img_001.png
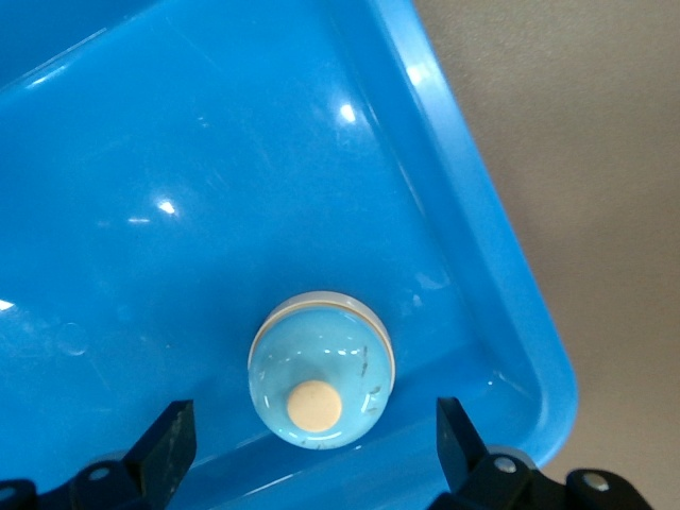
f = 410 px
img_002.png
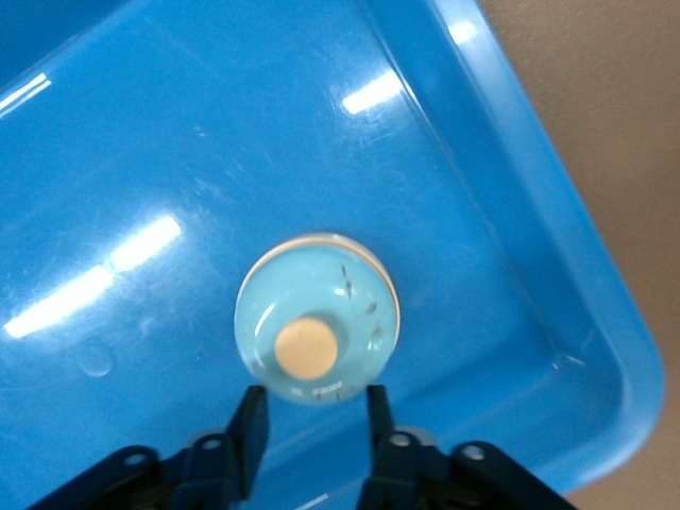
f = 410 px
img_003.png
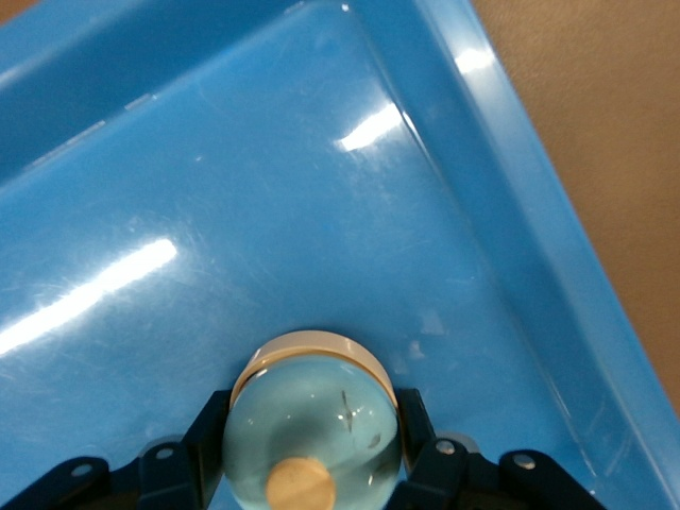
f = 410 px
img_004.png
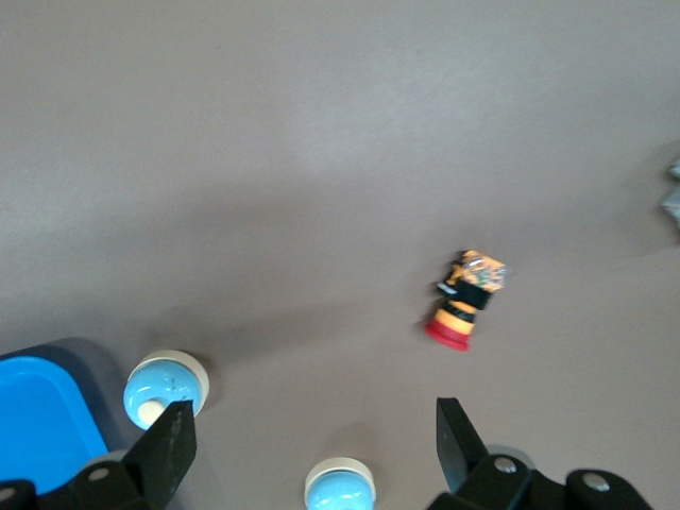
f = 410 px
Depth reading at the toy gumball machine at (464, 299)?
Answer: approximately 320 mm
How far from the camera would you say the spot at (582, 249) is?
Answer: approximately 343 mm
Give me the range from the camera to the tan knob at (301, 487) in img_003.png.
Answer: approximately 111 mm
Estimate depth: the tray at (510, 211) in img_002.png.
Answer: approximately 146 mm
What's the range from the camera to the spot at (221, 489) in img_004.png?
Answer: approximately 374 mm
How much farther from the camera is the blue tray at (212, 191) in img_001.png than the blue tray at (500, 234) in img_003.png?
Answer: 44 mm
